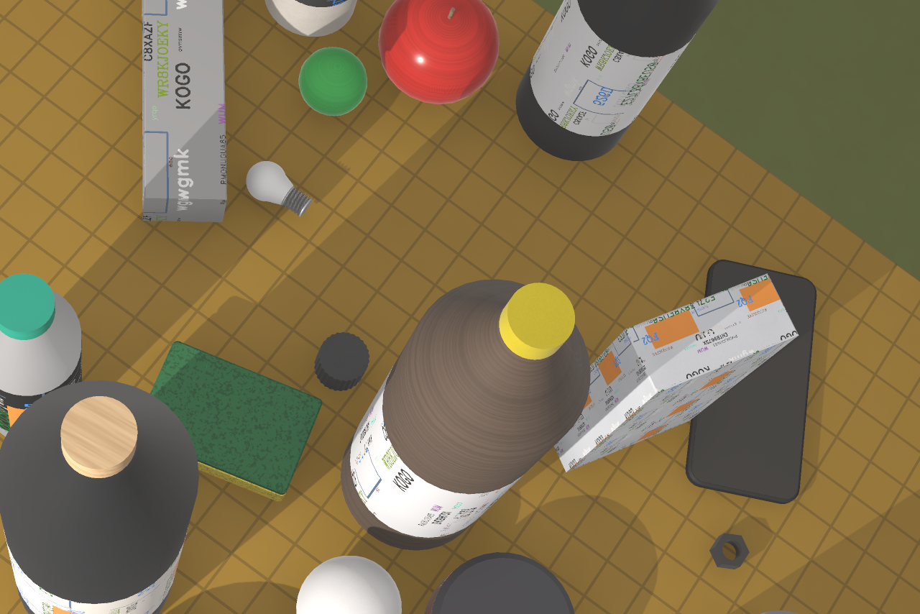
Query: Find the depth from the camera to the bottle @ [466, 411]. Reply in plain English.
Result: The distance from the camera to the bottle @ [466, 411] is 784 mm.
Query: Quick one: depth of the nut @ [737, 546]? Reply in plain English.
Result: The distance from the camera to the nut @ [737, 546] is 1051 mm.
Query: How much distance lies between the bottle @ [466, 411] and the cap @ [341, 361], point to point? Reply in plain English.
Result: Going straight from the bottle @ [466, 411] to the cap @ [341, 361] covers 247 mm.
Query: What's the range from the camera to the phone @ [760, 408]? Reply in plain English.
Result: The depth at the phone @ [760, 408] is 1080 mm.
